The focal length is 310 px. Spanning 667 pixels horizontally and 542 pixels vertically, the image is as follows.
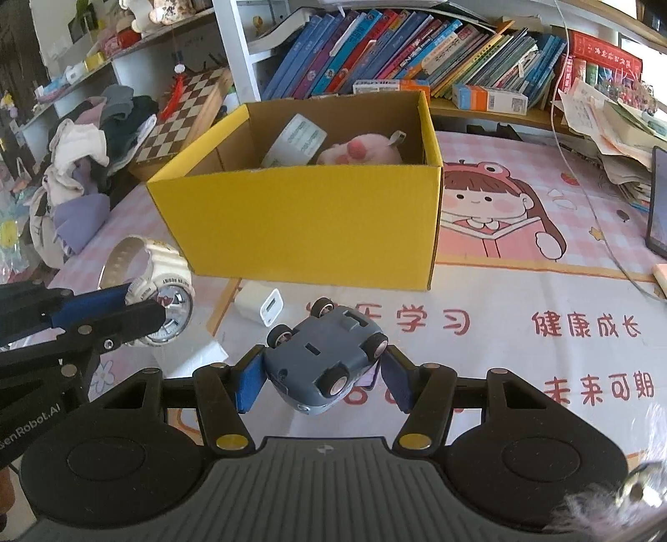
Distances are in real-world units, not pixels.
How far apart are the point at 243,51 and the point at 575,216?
61.6 cm

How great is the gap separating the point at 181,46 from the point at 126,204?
639mm

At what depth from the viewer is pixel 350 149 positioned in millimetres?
308

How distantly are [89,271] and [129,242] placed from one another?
0.296 meters

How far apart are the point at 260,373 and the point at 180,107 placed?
0.632 metres

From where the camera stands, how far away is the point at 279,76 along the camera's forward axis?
575 mm

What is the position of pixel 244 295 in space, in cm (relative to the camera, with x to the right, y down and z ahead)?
(-6.5, 1.5, 25.6)

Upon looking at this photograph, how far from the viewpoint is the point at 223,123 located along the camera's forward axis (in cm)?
33.2

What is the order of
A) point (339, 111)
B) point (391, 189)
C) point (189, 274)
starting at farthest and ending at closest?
point (339, 111)
point (391, 189)
point (189, 274)

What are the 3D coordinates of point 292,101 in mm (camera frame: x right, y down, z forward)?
(-38, -228, 356)

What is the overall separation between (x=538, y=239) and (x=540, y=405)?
295 mm

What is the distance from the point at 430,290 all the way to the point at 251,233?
0.528 feet

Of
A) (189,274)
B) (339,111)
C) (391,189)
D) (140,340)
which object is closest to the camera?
(140,340)

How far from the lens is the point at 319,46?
19.96 inches

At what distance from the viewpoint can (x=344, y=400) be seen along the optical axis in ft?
0.683

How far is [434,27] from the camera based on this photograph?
1.360 ft

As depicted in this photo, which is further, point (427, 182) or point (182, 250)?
point (182, 250)

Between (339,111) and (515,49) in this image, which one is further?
(515,49)

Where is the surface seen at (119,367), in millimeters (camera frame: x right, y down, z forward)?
(-200, 88, 251)

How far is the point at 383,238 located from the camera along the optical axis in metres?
0.227

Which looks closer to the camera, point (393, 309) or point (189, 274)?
point (189, 274)

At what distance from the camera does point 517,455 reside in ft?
0.150

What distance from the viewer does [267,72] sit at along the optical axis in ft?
1.880
